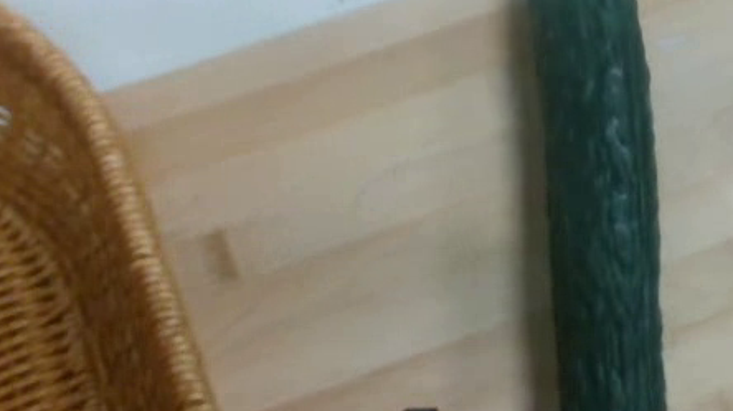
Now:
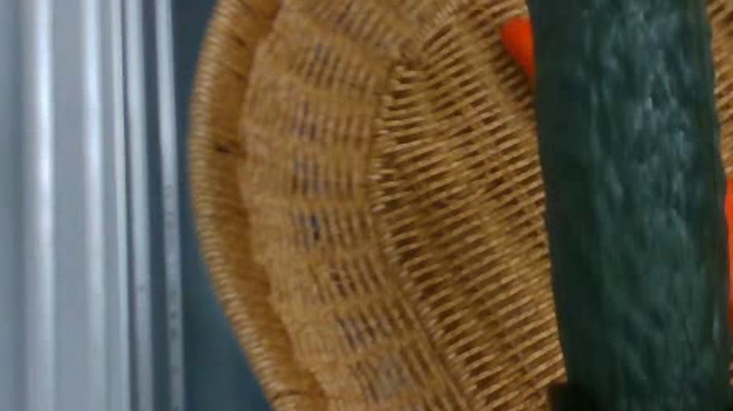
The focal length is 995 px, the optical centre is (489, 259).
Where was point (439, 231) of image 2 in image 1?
out of view
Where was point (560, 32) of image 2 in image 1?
out of view
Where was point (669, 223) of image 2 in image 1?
out of view
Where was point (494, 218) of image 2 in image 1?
out of view
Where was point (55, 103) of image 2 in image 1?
out of view
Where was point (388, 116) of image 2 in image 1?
out of view
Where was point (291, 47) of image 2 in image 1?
out of view
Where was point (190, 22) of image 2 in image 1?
out of view
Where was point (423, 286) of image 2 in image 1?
out of view
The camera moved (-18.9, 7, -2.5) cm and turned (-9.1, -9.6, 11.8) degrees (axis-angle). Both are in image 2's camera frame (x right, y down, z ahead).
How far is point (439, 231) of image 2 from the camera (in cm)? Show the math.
Same point in image 1: out of view, so can't triangulate
Estimated depth ≈ 40.2 cm
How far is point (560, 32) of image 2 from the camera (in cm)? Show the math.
Same point in image 1: out of view, so can't triangulate
Estimated depth ≈ 15.4 cm
